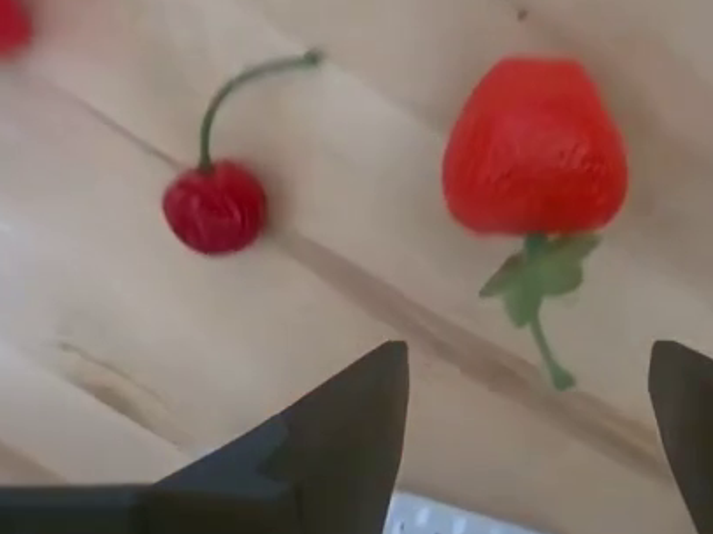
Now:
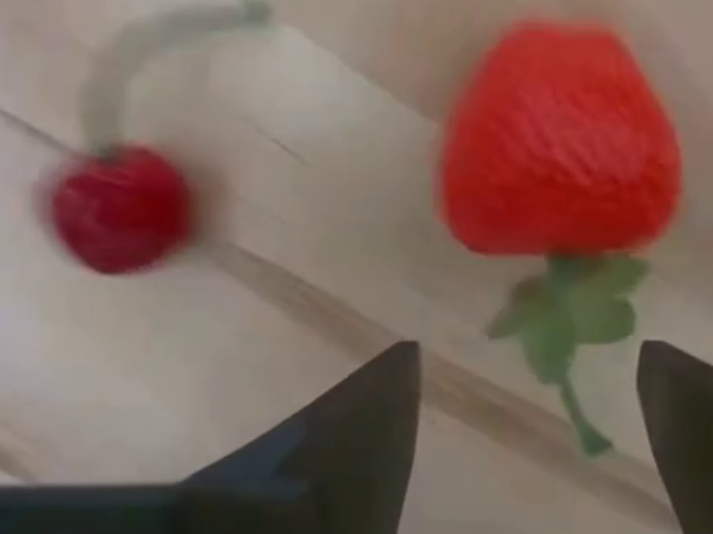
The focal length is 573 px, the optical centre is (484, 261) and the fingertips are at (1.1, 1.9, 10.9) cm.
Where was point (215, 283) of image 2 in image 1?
[281, 263]
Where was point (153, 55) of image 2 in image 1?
[231, 91]
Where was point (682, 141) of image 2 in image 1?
[629, 143]
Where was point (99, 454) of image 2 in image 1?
[195, 401]
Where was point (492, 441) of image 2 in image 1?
[488, 390]
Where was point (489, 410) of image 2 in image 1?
[485, 362]
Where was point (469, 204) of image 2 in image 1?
[463, 198]
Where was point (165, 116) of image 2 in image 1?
[249, 138]
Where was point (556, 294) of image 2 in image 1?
[530, 263]
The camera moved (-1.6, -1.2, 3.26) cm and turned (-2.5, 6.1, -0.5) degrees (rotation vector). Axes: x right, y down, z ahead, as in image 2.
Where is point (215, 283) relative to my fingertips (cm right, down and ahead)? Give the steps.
In image 1: (281, 263)
Lens distortion: small
Corrected for the turn = (281, 263) rotated by (2.5, -6.1, 0.5) degrees = (209, 235)
Disparity in y = 235 - 283 = -48 px
Pixels from centre = 235 - 261 = -26 px
Depth = (focal length * move down - pixels from centre * move ahead) / disparity = (573 * (-1.2) - (-26) * 3.26) / (-48) = (-687.6 - (-84.76)) / (-48) = -602.84 / (-48) = 12.6 cm
Right of the camera = (x - centre x) * depth / focal length = (215 - 484) * 12.6 / 573 = -5.9 cm
Down from the camera = (y - centre y) * depth / focal length = (283 - 261) * 12.6 / 573 = 0.5 cm
From the fingertips = (right, down, depth) - fingertips = (-5.9, 0.5, 12.6) - (1.1, 1.9, 10.9) = (-7.0, -1.4, 1.7) cm
Between the fingers? no
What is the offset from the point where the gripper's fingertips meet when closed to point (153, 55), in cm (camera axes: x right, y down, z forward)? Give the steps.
In image 1: (231, 91)
Lens distortion: small
Corrected for the turn = (231, 91) rotated by (2.5, -6.1, 0.5) degrees = (151, 50)
Disparity in y = 50 - 55 = -5 px, too small to triangulate
Depth ~ 11.1 cm
Right of the camera = (x - centre x) * depth / focal length = (153 - 484) * 11.1 / 573 = -6.4 cm
Down from the camera = (y - centre y) * depth / focal length = (55 - 261) * 11.1 / 573 = -4.0 cm
From the fingertips = (right, down, depth) - fingertips = (-6.4, -4.0, 11.1) - (1.1, 1.9, 10.9) = (-7.5, -5.9, 0.2) cm
Between the fingers? no
